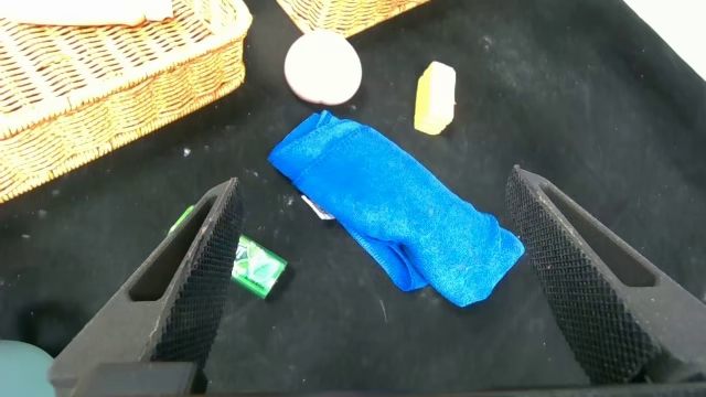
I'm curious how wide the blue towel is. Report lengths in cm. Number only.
8.1
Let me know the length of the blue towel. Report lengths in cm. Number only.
19.7
